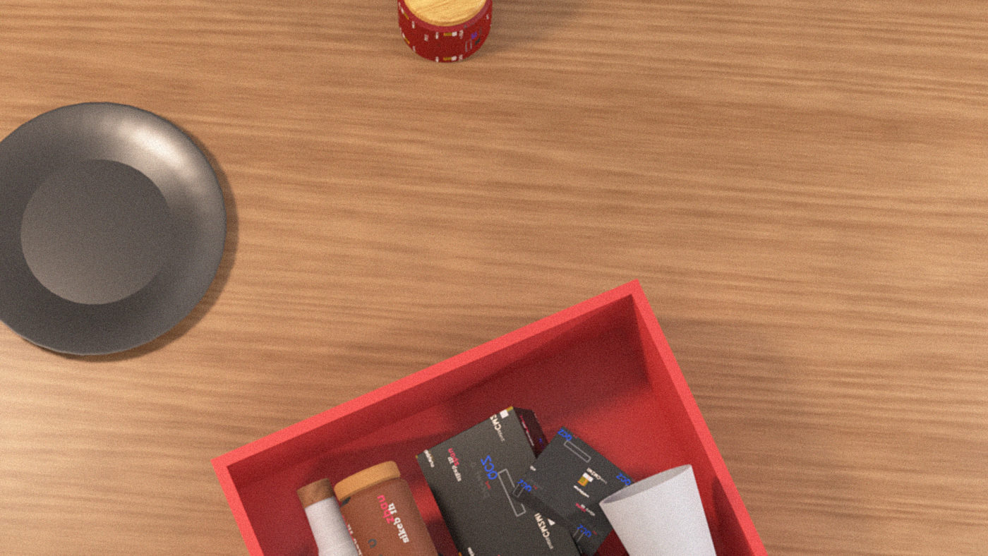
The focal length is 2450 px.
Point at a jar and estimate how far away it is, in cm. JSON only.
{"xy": [383, 514], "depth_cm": 206.1}
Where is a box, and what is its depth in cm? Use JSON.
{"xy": [572, 488], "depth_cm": 209.9}
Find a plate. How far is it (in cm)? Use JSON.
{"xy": [104, 228], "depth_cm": 225.2}
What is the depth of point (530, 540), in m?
2.103
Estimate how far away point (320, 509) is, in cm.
211.5
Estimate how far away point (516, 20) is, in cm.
231.8
